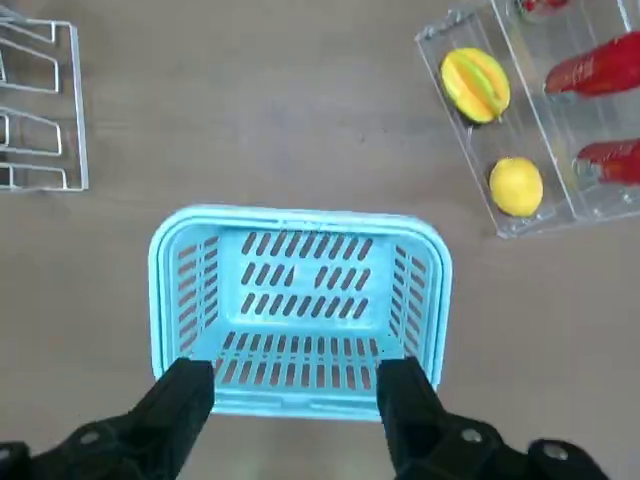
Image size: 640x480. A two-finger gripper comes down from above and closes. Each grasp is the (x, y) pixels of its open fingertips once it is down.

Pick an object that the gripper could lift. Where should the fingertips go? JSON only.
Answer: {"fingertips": [[508, 218], [517, 154]]}

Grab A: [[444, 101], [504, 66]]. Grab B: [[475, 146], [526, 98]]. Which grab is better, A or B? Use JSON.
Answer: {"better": "A", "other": "slips"}

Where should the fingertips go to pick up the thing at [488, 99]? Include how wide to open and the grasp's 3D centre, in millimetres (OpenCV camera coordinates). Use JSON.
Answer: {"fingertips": [[447, 107], [501, 61]], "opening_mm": 90, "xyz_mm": [199, -209, 505]}

